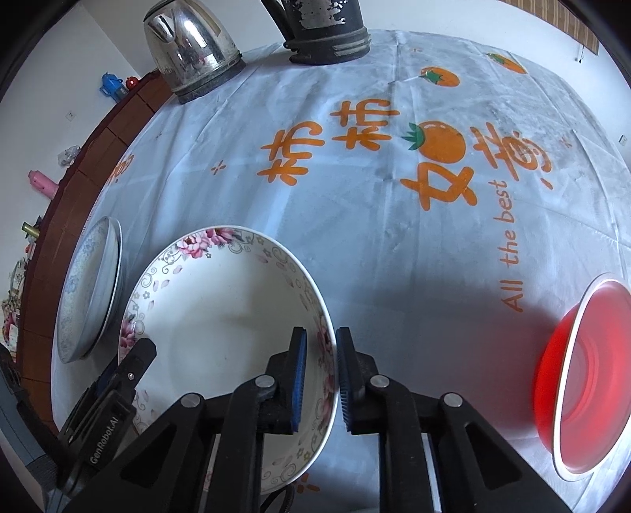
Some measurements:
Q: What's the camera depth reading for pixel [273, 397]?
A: 7.2 centimetres
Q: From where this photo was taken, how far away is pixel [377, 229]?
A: 15.4 centimetres
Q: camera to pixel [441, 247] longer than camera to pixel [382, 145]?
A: no
